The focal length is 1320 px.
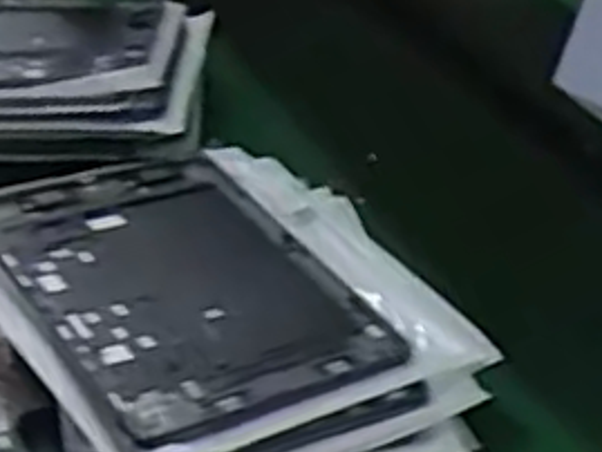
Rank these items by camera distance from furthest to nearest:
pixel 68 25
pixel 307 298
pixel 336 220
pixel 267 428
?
pixel 68 25
pixel 336 220
pixel 307 298
pixel 267 428

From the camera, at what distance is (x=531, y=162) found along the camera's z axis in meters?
1.121

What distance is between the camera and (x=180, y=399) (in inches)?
27.31

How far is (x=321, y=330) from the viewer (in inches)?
29.03

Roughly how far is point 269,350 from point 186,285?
7.0 centimetres

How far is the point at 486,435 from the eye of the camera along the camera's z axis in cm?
72.3

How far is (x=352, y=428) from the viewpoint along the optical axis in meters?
0.684

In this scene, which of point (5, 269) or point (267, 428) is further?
point (5, 269)

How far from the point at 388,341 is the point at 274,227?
12.8cm

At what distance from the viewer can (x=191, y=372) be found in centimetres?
70.4

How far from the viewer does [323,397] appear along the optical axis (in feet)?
2.287

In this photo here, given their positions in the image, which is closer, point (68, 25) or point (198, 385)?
point (198, 385)

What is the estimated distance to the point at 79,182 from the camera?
0.850 m

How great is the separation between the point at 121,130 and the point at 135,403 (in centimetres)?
31.0

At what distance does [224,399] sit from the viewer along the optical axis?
0.691m

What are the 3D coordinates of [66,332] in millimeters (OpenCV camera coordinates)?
(-126, 57, 731)

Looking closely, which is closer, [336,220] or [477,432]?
[477,432]

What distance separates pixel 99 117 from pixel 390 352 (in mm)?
324

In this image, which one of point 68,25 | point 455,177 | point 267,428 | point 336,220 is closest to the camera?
point 267,428

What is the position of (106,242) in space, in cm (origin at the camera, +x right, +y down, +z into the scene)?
(-11.4, 1.0, 80.3)

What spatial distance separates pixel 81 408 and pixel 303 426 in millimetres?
112

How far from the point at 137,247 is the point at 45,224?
0.182 feet

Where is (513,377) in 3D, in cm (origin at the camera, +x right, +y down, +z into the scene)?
(12.1, 8.6, 74.8)
